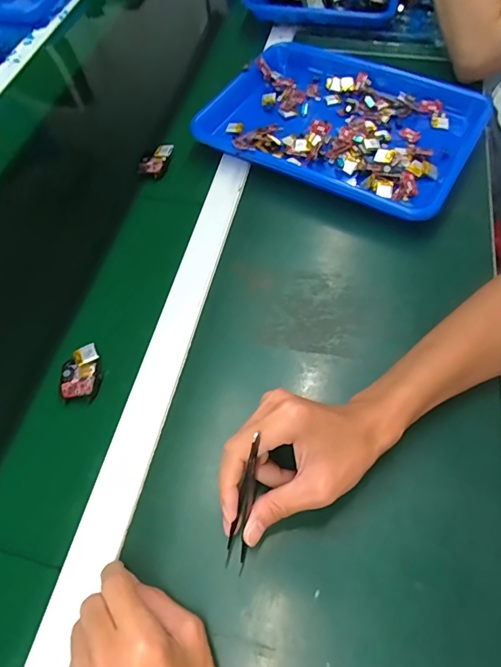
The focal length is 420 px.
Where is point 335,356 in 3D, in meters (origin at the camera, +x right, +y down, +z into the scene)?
(0.083, 0.022, 0.410)

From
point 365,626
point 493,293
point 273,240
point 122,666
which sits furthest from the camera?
point 273,240

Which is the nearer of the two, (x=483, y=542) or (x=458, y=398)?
(x=483, y=542)

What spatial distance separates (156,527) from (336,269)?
313mm

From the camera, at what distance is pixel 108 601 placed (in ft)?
0.89

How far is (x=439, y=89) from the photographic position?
0.58 m

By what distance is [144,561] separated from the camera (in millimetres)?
329

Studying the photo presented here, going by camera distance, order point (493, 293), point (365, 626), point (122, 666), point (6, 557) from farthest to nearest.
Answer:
point (493, 293) > point (6, 557) > point (365, 626) > point (122, 666)

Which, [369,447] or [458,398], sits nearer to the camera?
[369,447]

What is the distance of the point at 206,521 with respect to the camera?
343 millimetres

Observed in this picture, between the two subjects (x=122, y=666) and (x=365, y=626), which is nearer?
(x=122, y=666)

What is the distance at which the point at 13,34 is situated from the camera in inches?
30.30

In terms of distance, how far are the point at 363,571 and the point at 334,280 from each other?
0.28 metres

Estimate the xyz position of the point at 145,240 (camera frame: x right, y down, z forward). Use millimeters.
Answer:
(-137, -123, 555)

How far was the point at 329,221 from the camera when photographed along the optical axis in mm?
524

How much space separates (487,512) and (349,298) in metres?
0.23

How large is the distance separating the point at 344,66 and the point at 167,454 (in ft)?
1.92

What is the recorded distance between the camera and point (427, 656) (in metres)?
0.29

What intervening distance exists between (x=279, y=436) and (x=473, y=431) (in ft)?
0.60

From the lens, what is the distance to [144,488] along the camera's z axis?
1.178 ft

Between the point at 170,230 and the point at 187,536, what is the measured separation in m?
0.36

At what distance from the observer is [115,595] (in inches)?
10.79

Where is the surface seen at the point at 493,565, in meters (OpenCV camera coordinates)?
(0.184, 0.176, 0.317)
